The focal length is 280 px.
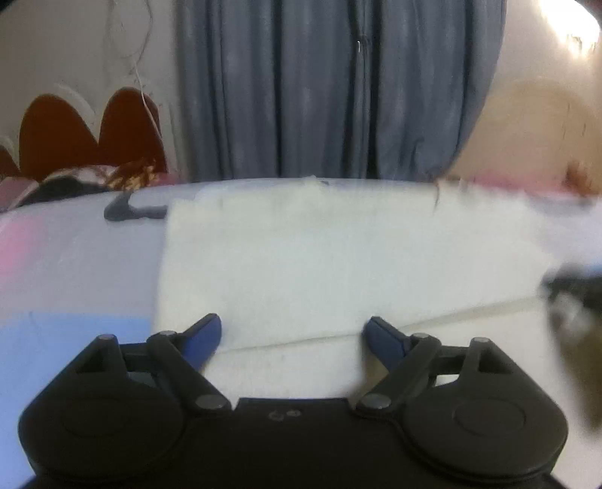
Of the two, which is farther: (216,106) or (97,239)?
(216,106)

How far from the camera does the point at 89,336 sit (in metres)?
0.131

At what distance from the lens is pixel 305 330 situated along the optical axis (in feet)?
0.458

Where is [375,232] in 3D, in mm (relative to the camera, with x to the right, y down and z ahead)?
(61, -18, 209)

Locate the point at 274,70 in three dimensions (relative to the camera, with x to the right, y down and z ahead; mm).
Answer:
(-78, -680, 865)

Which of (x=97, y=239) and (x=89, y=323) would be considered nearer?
(x=89, y=323)

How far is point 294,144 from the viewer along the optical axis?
103.7 centimetres

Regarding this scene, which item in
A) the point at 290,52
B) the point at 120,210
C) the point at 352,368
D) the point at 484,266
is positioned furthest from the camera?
the point at 290,52

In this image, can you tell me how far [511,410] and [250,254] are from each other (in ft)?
0.558

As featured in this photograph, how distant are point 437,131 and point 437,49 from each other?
35.8cm

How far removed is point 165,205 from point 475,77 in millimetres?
1247

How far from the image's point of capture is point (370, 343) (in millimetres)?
127

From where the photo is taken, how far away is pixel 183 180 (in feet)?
3.666

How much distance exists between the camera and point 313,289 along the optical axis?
6.41 inches

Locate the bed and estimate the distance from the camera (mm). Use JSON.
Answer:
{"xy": [75, 263], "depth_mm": 183}

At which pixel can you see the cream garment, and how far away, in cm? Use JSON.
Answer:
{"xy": [320, 263], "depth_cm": 18.0}

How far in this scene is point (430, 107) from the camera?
91.5 cm

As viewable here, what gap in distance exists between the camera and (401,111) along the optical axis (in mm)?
941

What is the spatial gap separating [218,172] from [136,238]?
95.4 centimetres
